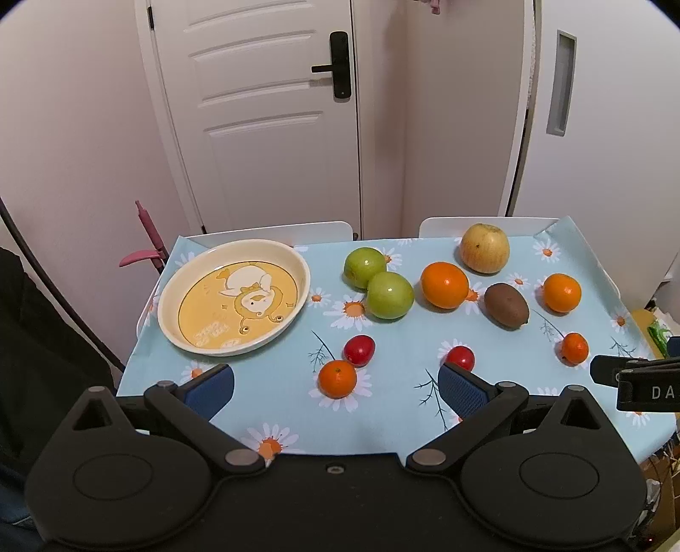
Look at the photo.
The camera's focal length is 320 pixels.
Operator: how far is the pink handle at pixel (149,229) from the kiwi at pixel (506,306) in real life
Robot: 62.6 cm
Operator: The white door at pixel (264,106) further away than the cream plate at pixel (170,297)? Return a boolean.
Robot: true
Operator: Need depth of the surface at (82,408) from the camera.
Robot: 6.7 cm
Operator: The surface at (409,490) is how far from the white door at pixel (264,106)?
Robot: 130.7 cm
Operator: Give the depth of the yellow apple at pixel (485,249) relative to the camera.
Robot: 38.8 cm
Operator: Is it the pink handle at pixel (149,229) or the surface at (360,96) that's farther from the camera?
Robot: the surface at (360,96)
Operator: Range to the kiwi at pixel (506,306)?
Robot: 33.4 cm
